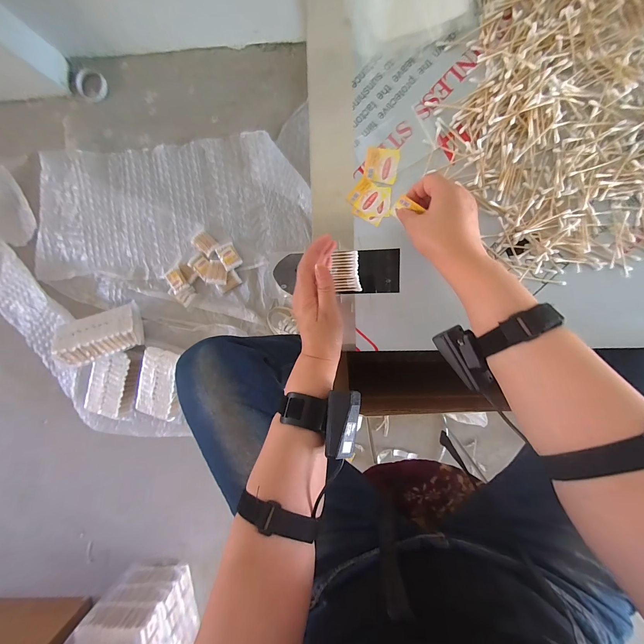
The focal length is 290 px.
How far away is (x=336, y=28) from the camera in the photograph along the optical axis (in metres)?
0.376

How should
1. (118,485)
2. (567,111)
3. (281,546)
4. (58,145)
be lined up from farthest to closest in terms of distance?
(118,485) > (58,145) > (567,111) > (281,546)

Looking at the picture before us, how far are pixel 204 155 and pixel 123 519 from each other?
132.1 cm

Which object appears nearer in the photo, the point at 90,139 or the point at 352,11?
the point at 352,11

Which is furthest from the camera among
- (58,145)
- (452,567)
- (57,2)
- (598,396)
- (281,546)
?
(58,145)

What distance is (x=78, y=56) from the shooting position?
2.727ft

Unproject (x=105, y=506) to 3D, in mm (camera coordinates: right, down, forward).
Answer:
(-808, 691, 1101)

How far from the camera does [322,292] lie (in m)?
0.333

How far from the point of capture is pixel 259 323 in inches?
35.22

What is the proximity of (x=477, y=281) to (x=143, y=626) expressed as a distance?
1.181 m

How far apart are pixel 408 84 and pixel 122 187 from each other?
0.868 meters

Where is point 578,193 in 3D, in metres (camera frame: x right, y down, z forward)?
(0.325, -0.163, 0.373)

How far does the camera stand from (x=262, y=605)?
23.7cm

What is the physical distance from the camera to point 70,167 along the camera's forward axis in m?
0.870

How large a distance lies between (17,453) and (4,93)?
1207 mm

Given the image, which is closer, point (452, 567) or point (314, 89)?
point (452, 567)

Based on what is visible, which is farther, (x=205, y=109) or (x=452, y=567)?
(x=205, y=109)

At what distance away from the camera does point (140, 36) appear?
0.805 meters

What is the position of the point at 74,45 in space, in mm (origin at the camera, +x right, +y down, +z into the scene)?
(-674, -754, 803)

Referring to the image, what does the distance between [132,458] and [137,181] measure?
102.8cm

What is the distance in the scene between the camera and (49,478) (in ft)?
3.627

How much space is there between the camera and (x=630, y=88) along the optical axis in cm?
34.9

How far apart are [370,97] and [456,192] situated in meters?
0.208
